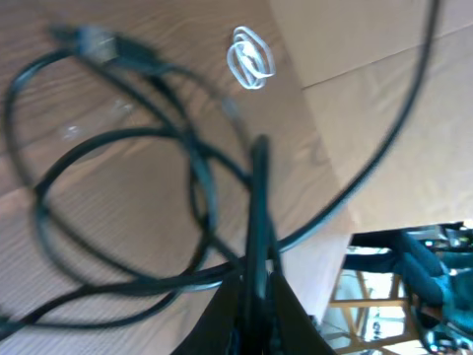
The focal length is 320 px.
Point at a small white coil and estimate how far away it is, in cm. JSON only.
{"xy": [254, 69], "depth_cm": 57.9}
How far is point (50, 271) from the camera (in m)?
0.26
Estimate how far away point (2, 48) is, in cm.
25.9
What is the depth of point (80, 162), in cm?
29.3
